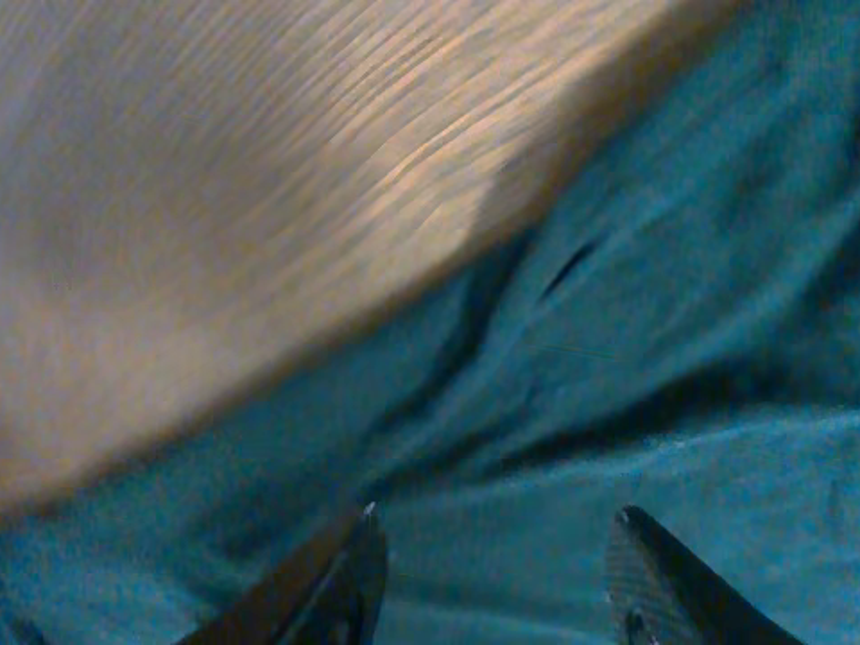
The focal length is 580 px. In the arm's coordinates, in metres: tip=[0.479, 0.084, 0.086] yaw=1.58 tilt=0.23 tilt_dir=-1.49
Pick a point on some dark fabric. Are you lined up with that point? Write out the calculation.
Dark fabric: at (756, 355)
Going straight down, the gripper lands at: (565, 306)
Offset right in the image ≈ 0.056 m
Offset up in the image ≈ -0.010 m
Image right, in the arm's axes = (cos(yaw), sin(yaw)) = (cos(1.58), sin(1.58)) = (-0.009, 1.000)
Image up, in the arm's axes = (-sin(yaw), cos(yaw)) = (-1.000, -0.009)
Move = offset right × image right + offset up × image up = 0.056 × (-0.009, 1.000) + (-0.010) × (-1.000, -0.009) = (0.009, 0.056) m
New position = tip + move = (0.479, 0.084) + (0.009, 0.056) = (0.488, 0.140) m
Distance to move = √(0.009² + 0.056²) = 0.057 m
Lined up (within 0.02 m)? 0.057 ≥ 0.02, so no
